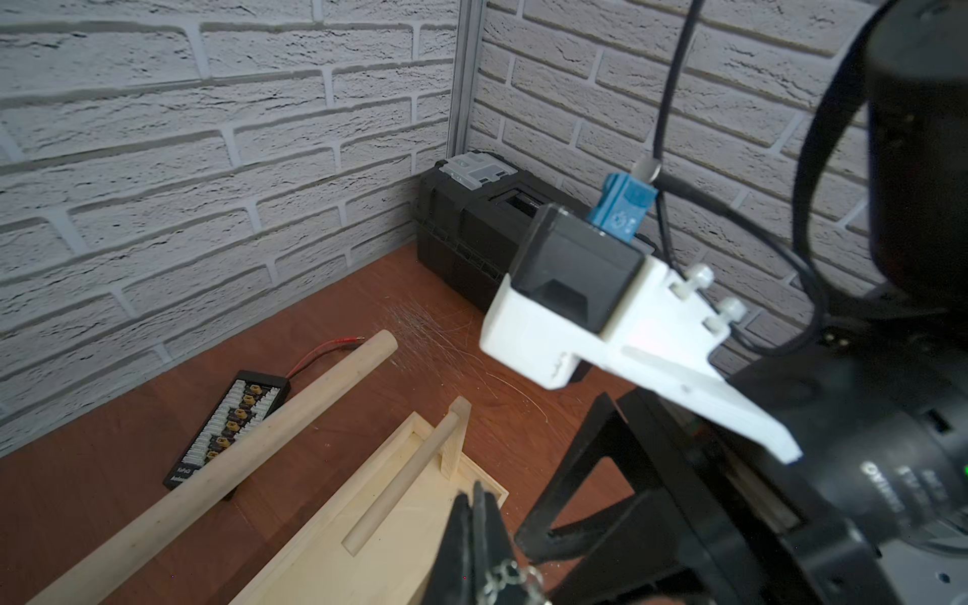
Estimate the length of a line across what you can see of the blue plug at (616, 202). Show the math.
Real size ~ 1.4 cm
Opposite edges: (602, 195), (644, 217)
Apparent size = sqrt((644 - 602)**2 + (217 - 195)**2) = 47 px
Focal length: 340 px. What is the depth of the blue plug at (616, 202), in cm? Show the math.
Distance from the camera = focal length * real size / apparent size = 340 * 1.4 / 47 = 10.1 cm
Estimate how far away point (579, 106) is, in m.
0.56
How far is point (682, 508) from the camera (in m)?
0.11
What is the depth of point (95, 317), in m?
0.40
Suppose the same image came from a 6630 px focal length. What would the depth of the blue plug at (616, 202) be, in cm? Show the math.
Distance from the camera = focal length * real size / apparent size = 6630 * 1.4 / 47 = 197.5 cm
